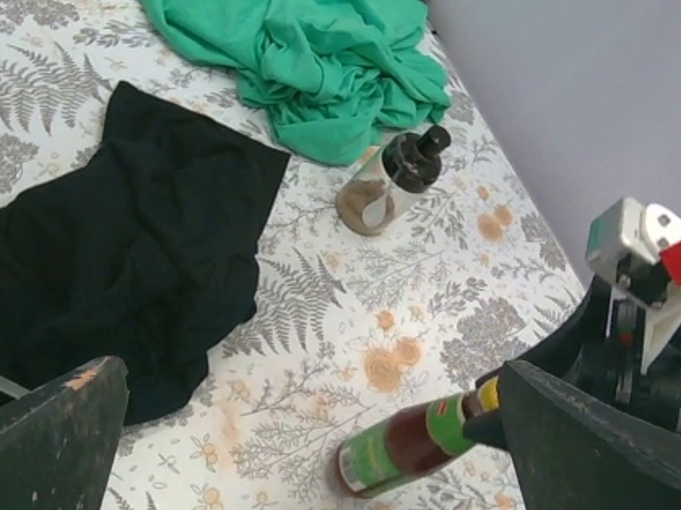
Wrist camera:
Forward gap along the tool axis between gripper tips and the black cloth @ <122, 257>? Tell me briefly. 23.6 centimetres from the fingertips.
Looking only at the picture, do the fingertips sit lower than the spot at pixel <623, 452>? No.
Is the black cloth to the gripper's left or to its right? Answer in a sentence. That's left.
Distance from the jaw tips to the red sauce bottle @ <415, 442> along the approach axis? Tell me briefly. Around 12.7 centimetres to go.
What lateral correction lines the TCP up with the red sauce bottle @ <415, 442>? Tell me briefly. 7.0 centimetres to the right, roughly.
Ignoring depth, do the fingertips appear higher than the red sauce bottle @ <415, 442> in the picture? Yes.
